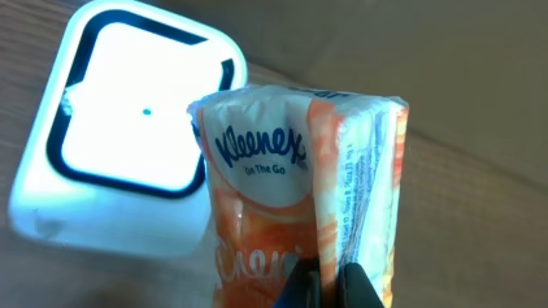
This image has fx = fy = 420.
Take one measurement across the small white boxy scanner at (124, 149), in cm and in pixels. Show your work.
Physical size ≈ 12.9 cm
Edges: (97, 249), (163, 11)
Size in pixels = √((163 − 97)² + (249 − 11)²) = 247 px
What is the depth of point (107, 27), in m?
0.20
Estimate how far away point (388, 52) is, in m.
0.30
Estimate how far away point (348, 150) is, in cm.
8.3
